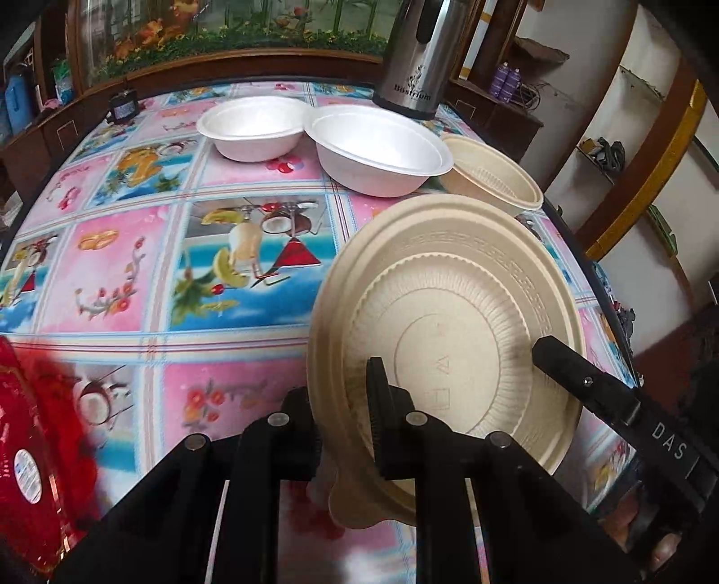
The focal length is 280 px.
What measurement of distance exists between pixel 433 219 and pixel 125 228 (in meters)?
0.251

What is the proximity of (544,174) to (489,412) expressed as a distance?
5.583 ft

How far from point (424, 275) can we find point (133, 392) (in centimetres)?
18.8

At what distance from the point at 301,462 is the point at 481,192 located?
0.266 m

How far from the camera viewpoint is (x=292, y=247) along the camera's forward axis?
20.7cm

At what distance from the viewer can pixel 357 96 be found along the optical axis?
17.21 inches

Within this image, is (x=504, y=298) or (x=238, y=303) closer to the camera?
(x=504, y=298)

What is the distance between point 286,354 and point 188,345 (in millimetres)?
64

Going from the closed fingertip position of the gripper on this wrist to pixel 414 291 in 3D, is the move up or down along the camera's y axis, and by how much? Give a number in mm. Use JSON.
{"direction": "up", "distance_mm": 36}

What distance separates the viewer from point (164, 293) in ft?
0.547

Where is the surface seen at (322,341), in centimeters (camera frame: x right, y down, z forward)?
(-0.7, 1.5, 8.7)

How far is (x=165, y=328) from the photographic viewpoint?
154 millimetres

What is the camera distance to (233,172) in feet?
0.809

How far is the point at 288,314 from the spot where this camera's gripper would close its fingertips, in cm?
6.3

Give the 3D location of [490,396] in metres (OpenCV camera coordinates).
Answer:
(0.082, 0.058, 0.134)

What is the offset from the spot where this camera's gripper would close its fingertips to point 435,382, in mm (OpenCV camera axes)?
(46, 11, 2)

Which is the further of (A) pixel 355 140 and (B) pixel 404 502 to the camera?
(A) pixel 355 140

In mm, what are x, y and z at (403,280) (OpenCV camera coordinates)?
(30, -7, 140)

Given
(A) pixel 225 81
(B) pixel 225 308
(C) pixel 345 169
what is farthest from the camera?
(A) pixel 225 81

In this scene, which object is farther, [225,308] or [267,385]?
[225,308]

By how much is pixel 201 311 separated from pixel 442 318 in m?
0.149

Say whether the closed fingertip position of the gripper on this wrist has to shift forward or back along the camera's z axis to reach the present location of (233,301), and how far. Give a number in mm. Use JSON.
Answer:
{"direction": "forward", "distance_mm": 43}

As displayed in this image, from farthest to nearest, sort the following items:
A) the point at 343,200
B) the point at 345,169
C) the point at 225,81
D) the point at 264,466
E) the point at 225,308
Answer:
the point at 225,81 → the point at 343,200 → the point at 345,169 → the point at 225,308 → the point at 264,466

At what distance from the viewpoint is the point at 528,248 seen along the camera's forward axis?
0.406 ft

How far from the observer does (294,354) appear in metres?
0.163

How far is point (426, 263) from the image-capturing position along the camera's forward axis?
0.141m

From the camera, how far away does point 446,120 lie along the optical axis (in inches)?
17.97
